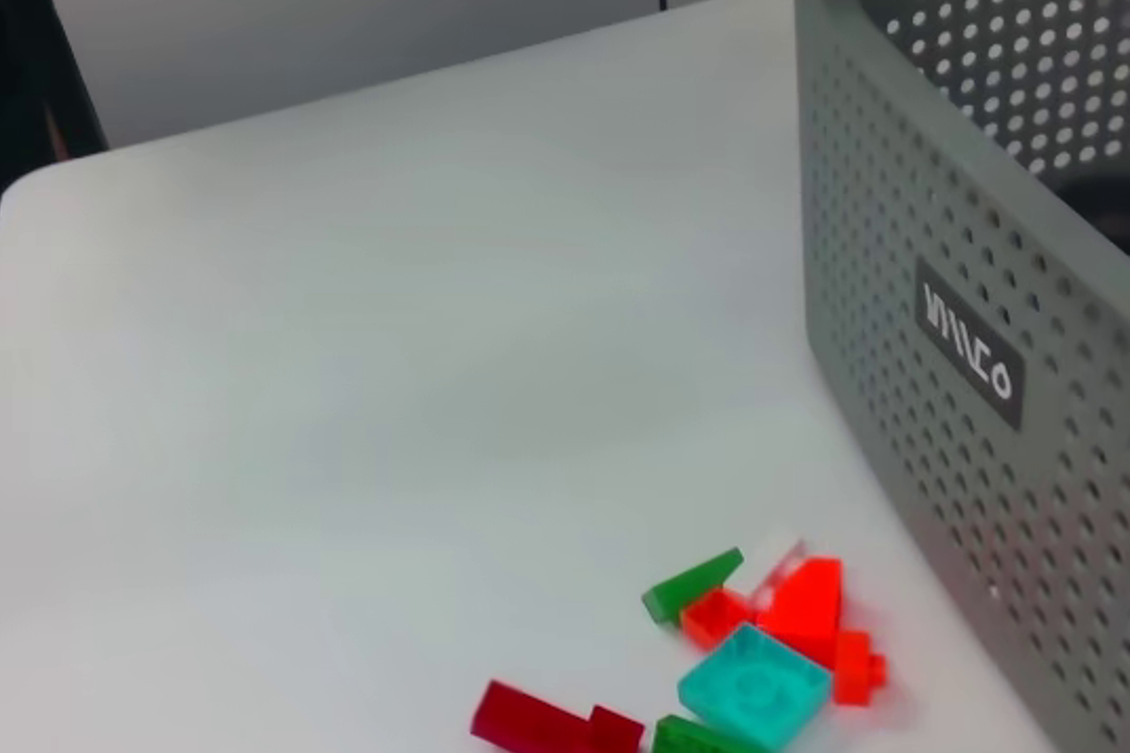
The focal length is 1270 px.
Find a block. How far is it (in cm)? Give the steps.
Location: (757, 690)
Opposite edges: (706, 659), (806, 721)
Apparent span = √((806 − 706)² + (721 − 659)²) = 118 px
Real span ≈ 3.3 cm
Distance from the camera = focal length × real span / apparent span = 1270 × 3.3 / 118 = 35.5 cm
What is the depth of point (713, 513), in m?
0.437
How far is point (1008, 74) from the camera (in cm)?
46.4
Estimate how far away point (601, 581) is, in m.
0.424
